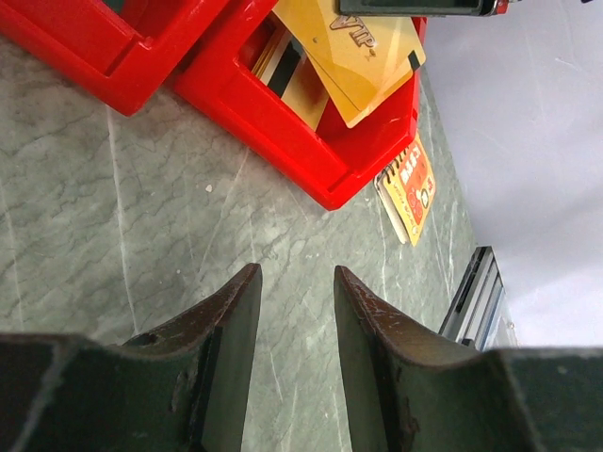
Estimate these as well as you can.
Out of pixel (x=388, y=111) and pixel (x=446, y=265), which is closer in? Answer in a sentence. I'd say pixel (x=388, y=111).
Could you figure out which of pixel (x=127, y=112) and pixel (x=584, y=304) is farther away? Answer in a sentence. That's pixel (x=584, y=304).
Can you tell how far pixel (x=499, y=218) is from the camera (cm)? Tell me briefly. Around 55.0 cm.
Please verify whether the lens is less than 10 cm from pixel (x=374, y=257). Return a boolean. False
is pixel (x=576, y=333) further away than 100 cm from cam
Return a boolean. False
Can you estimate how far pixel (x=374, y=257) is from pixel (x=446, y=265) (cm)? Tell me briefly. Roughly 16.3 cm.
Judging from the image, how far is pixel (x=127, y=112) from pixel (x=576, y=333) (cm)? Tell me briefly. Around 69.4 cm.
